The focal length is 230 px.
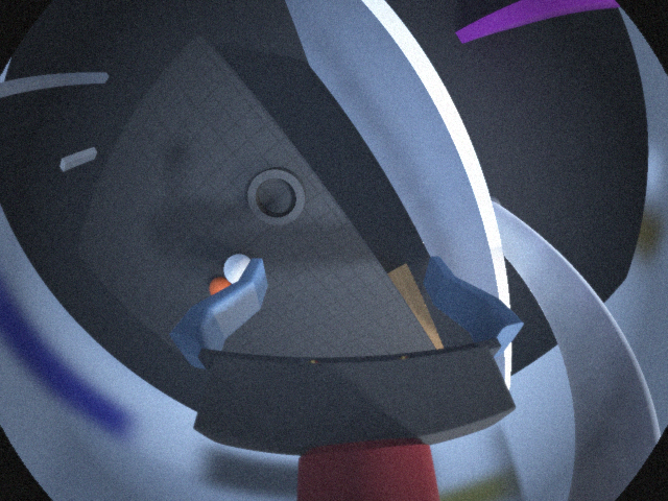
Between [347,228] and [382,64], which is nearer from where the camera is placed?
[382,64]

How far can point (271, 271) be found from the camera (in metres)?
0.517

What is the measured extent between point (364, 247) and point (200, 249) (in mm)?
373

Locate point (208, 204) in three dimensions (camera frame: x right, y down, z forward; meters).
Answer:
(-0.259, -0.096, 0.428)

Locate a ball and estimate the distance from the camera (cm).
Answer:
(235,267), 44.0 cm

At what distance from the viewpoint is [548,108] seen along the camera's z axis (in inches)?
36.32

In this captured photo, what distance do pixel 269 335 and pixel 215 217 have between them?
0.376 metres

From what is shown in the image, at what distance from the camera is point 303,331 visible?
625 millimetres

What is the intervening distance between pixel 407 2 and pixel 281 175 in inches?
52.52

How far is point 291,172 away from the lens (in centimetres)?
39.3

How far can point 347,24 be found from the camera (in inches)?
8.08

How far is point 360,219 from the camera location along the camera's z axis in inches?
54.45

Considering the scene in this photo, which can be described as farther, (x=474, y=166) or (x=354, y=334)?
(x=354, y=334)

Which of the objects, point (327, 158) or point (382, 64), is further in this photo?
point (327, 158)

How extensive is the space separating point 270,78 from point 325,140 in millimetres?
454

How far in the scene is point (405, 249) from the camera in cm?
149.9

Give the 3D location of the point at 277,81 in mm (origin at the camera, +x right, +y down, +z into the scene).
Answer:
(-292, -866, 963)

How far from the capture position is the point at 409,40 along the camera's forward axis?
0.153 metres
